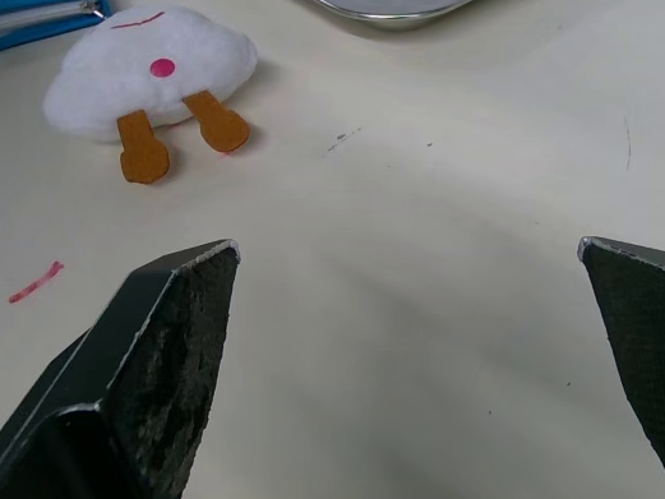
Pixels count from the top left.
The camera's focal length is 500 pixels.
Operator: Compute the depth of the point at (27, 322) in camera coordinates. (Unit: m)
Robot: 0.181 m
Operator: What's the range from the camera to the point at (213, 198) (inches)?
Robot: 8.1 in
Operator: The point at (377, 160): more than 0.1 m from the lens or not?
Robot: Yes
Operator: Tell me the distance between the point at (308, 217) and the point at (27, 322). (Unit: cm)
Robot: 10.5 cm
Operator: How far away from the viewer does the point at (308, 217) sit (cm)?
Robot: 19.5 cm
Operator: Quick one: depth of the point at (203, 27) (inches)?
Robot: 9.4 in
